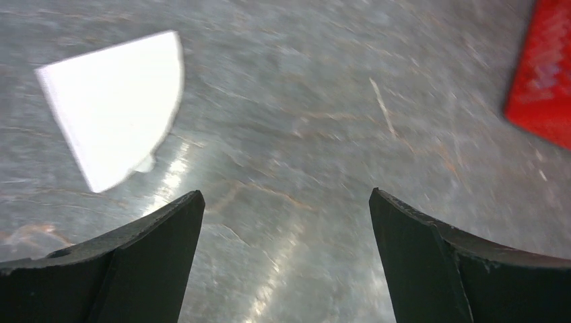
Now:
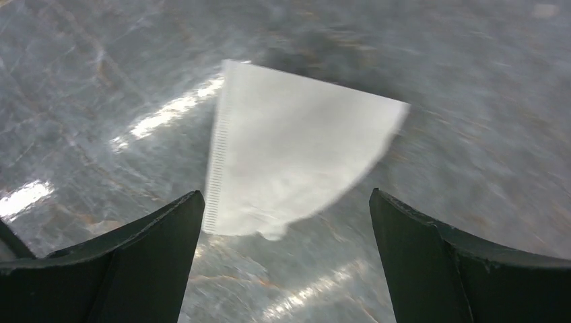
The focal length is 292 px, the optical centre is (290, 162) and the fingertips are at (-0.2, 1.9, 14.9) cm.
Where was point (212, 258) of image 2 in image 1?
[116, 212]
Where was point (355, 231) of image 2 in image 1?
[209, 134]
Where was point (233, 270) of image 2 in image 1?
[138, 211]
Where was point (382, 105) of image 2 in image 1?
[160, 40]
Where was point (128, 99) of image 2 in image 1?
out of view
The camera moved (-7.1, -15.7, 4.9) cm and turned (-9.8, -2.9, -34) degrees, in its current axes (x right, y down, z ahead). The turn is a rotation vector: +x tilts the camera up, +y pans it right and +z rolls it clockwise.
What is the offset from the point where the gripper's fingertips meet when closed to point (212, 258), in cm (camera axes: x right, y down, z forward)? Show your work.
Match in image 1: (116, 212)
Lens distortion: small
Corrected for the turn = (116, 212) rotated by (9.8, 2.9, 34) degrees = (148, 64)
Disparity in y = 64 - 258 = -194 px
Pixels from centre = 64 - 162 = -98 px
Depth = (focal length * move down - pixels from centre * move ahead) / disparity = (292 * (-15.7) - (-98) * 4.9) / (-194) = (-4584.4 - (-480.2)) / (-194) = -4104.2 / (-194) = 21.2 cm
Right of the camera = (x - centre x) * depth / focal length = (212 - 290) * 21.2 / 292 = -5.7 cm
Down from the camera = (y - centre y) * depth / focal length = (258 - 162) * 21.2 / 292 = 7.0 cm
From the fingertips = (right, down, depth) - fingertips = (-5.7, 7.0, 21.2) - (-0.2, 1.9, 14.9) = (-5.5, 5.1, 6.3) cm
Would the fingertips close on that exact spot? no
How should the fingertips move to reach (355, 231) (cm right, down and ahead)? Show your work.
Match in image 1: (209, 134)
Lens distortion: small
Corrected for the turn = (209, 134) rotated by (9.8, 2.9, 34) degrees = (266, 47)
Disparity in y = 47 - 231 = -184 px
Pixels from centre = 47 - 162 = -115 px
Depth = (focal length * move down - pixels from centre * move ahead) / disparity = (292 * (-15.7) - (-115) * 4.9) / (-184) = (-4584.4 - (-563.5)) / (-184) = -4020.9 / (-184) = 21.9 cm
Right of the camera = (x - centre x) * depth / focal length = (355 - 290) * 21.9 / 292 = 4.9 cm
Down from the camera = (y - centre y) * depth / focal length = (231 - 162) * 21.9 / 292 = 5.2 cm
From the fingertips = (right, down, depth) - fingertips = (4.9, 5.2, 21.9) - (-0.2, 1.9, 14.9) = (5.1, 3.3, 7.0) cm
Would the fingertips close on that exact spot? no
